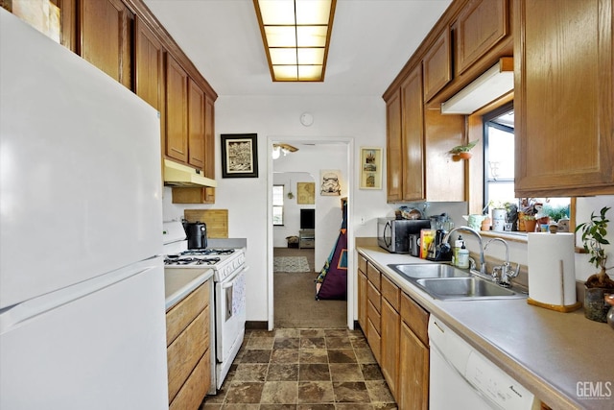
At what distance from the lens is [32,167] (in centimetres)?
55

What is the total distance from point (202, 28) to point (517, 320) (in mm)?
2347

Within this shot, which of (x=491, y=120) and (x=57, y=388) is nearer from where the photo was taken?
(x=57, y=388)

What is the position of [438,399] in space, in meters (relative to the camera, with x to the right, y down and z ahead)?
(0.57, 0.85, 1.25)

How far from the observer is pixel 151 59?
1.85 meters

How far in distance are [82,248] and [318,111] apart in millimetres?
2774

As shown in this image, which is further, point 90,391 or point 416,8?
point 416,8

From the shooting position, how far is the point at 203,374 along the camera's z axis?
1881 mm

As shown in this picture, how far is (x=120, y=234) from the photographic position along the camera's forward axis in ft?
2.67

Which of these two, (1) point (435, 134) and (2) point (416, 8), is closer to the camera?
(2) point (416, 8)

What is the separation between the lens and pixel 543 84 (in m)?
1.05

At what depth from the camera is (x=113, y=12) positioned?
1.48m

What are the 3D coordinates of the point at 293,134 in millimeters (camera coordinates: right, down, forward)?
(-150, -756, 3109)

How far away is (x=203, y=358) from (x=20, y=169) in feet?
5.72

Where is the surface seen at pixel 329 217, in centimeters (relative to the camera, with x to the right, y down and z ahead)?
(45, 25, 570)

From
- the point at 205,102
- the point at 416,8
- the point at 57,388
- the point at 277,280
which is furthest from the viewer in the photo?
the point at 277,280

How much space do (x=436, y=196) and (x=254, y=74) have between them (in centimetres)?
188

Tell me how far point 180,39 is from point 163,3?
0.40 metres

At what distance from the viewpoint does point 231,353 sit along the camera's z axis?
2.34 m

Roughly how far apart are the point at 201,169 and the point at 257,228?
2.74 ft

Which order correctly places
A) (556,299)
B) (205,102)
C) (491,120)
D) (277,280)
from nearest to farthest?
(556,299) < (491,120) < (205,102) < (277,280)

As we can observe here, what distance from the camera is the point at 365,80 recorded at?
107 inches

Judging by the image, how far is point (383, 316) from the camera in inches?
83.7
